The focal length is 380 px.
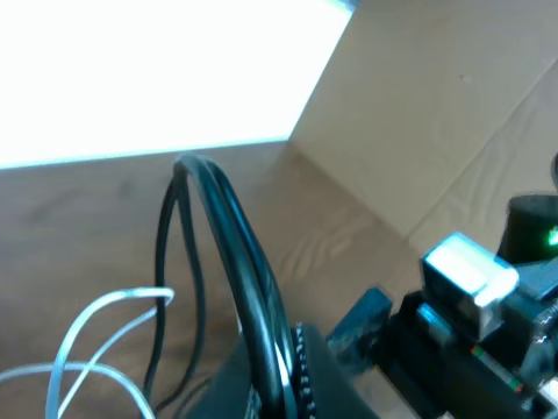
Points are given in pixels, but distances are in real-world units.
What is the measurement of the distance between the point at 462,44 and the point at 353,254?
0.472 meters

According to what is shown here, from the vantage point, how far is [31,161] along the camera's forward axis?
53.7 cm

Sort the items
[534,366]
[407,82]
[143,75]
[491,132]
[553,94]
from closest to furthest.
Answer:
1. [534,366]
2. [143,75]
3. [553,94]
4. [491,132]
5. [407,82]

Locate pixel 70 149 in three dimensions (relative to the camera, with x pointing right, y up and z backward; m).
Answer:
(-0.315, 0.090, -0.569)

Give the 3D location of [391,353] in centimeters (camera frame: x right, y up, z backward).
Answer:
(7.8, -9.9, -26.0)

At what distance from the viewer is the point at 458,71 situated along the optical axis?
2.500 ft

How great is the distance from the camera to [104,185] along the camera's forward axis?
0.577m

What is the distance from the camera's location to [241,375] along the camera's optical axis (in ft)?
0.222

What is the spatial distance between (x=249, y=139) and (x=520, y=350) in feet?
2.565

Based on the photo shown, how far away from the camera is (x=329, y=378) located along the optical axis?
6.6 cm

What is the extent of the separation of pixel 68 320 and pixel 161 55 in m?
0.399

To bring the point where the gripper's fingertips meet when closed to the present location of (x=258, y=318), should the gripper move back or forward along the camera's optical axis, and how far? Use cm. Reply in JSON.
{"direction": "back", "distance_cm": 2.7}

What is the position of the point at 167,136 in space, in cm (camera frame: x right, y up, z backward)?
(-20.6, 13.5, -70.2)

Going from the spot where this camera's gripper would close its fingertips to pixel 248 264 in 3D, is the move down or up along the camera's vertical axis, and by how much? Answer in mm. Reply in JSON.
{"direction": "up", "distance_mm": 23}

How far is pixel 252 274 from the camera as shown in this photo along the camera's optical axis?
7.2 cm

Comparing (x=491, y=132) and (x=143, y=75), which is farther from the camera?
(x=491, y=132)

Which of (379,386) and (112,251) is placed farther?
(379,386)

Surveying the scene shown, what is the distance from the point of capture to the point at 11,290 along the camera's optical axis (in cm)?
39.3

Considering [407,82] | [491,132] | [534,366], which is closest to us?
[534,366]

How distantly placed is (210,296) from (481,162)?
24.19 inches

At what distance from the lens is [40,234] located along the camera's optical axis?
1.508ft

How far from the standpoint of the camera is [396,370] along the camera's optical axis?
0.255 m

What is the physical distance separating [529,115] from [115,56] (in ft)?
2.388

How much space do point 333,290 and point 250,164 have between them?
349mm

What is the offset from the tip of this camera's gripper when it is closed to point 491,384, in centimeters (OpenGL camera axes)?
(11.1, -5.8, -10.0)

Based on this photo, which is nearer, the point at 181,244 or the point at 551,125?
the point at 181,244

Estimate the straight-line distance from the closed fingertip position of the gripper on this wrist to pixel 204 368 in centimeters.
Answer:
37.1
